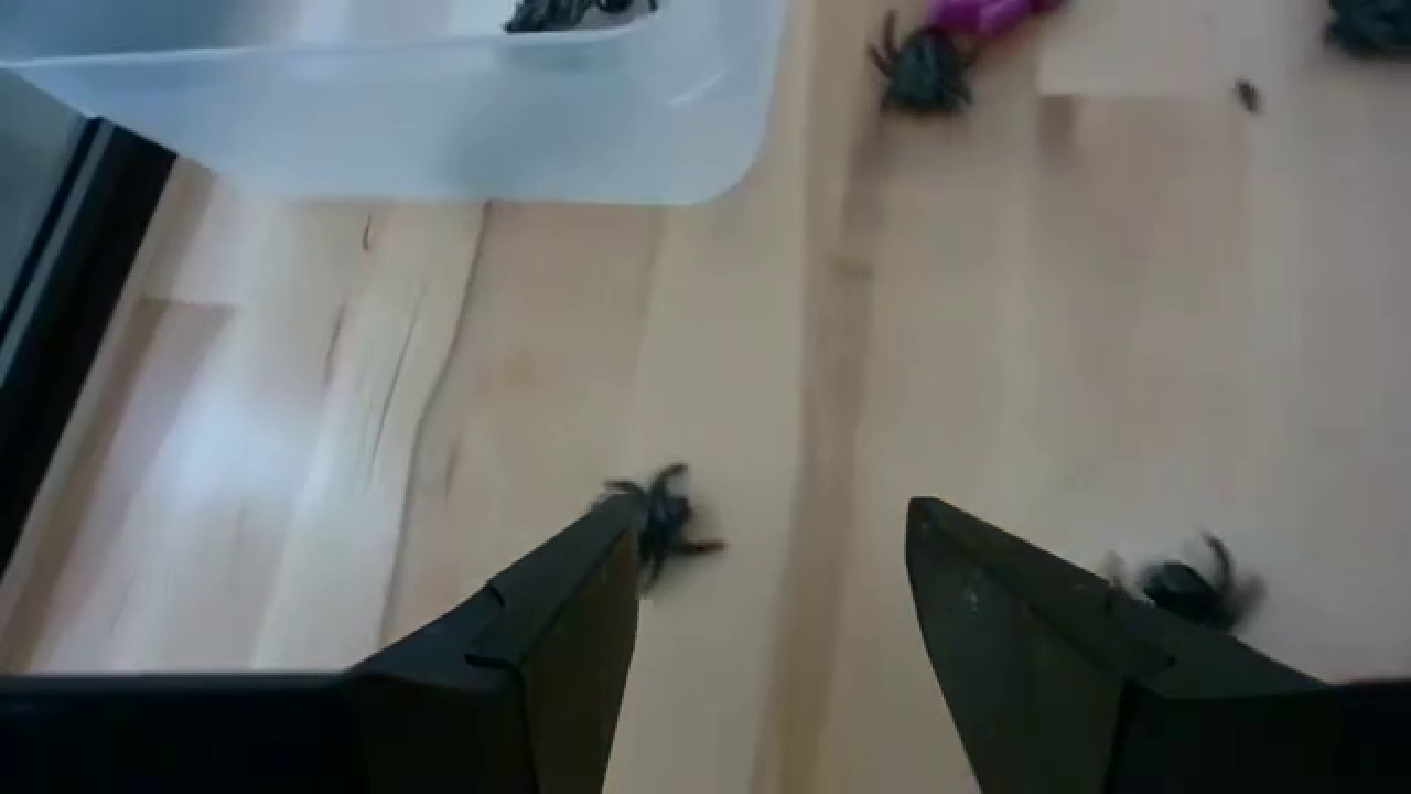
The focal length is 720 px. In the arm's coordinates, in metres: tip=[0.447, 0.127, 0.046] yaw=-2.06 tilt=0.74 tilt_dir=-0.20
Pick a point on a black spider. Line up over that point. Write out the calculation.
Black spider: at (922, 67)
Spot straight below the gripper: (816, 566)
Error right in the image ≈ 0.035 m
Error up in the image ≈ 0.119 m
Image right, in the arm's axes = (cos(yaw), sin(yaw)) = (cos(-2.06), sin(-2.06)) = (-0.470, -0.883)
Image up, in the arm's axes = (-sin(yaw), cos(yaw)) = (0.883, -0.470)
Move = error right × image right + error up × image up = 0.035 × (-0.470, -0.883) + 0.119 × (0.883, -0.470) = (0.089, -0.087) m
Goal = tip + move = (0.447, 0.127) + (0.089, -0.087) = (0.536, 0.040) m
Distance to move = √(0.089² + (-0.087)²) = 0.124 m
Lined up before the move (within 0.02 m)? 0.124 ≥ 0.02, so no
